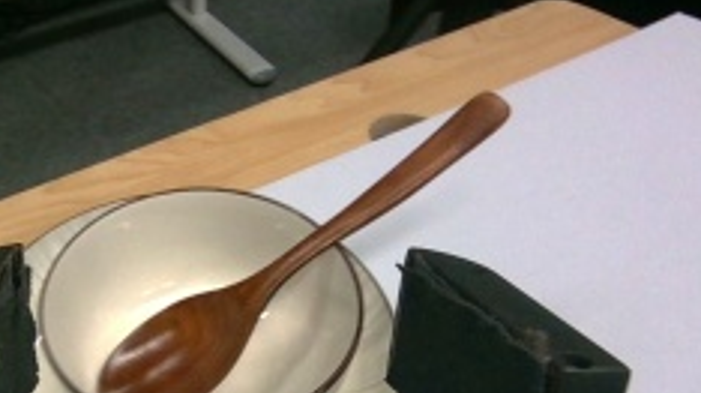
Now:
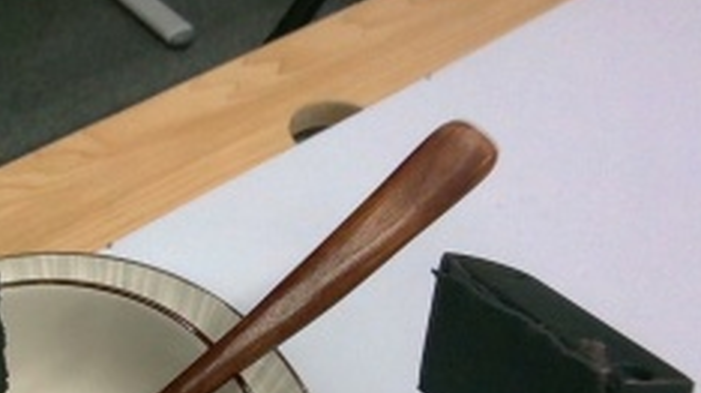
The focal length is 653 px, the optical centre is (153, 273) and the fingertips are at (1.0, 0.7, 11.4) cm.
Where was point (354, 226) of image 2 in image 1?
[416, 154]
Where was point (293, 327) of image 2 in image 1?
[369, 218]
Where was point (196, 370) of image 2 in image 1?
[312, 239]
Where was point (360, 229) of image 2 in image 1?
[420, 156]
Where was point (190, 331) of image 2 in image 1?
[299, 217]
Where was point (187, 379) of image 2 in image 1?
[306, 243]
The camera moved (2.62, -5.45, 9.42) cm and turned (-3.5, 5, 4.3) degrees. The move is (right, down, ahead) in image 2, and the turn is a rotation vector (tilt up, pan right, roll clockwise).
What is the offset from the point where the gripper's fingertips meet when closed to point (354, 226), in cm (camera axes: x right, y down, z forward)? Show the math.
Same point in image 1: (416, 154)
Lens distortion: small
Without the rotation = (416, 154) rotated by (3.5, -5, -4.3) degrees = (344, 99)
Shift in y = 99 - 226 = -127 px
Pixels from centre = 99 - 273 = -174 px
Depth = (focal length * move down - pixels from centre * move ahead) / shift = (653 * (-5.45) - (-174) * 9.42) / (-127) = (-3558.85 - (-1639.08)) / (-127) = -1919.77 / (-127) = 15.1 cm
Right of the camera = (x - centre x) * depth / focal length = (354 - 153) * 15.1 / 653 = 4.6 cm
Down from the camera = (y - centre y) * depth / focal length = (226 - 273) * 15.1 / 653 = -1.1 cm
From the fingertips = (right, down, depth) - fingertips = (4.6, -1.1, 15.1) - (1.0, 0.7, 11.4) = (3.6, -1.8, 3.7) cm
Is that point where the fingertips would close? no
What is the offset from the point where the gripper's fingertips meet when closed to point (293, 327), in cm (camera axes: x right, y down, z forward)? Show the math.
Same point in image 1: (369, 218)
Lens distortion: small
Without the rotation = (369, 218) rotated by (3.5, -5, -4.3) degrees = (303, 166)
Shift in y = 166 - 327 = -161 px
Pixels from centre = 166 - 273 = -107 px
Depth = (focal length * move down - pixels from centre * move ahead) / shift = (653 * (-5.45) - (-107) * 9.42) / (-161) = (-3558.85 - (-1007.94)) / (-161) = -2550.91 / (-161) = 15.8 cm
Right of the camera = (x - centre x) * depth / focal length = (293 - 153) * 15.8 / 653 = 3.4 cm
Down from the camera = (y - centre y) * depth / focal length = (327 - 273) * 15.8 / 653 = 1.3 cm
From the fingertips = (right, down, depth) - fingertips = (3.4, 1.3, 15.8) - (1.0, 0.7, 11.4) = (2.4, 0.6, 4.4) cm
Is that point where the fingertips would close? no
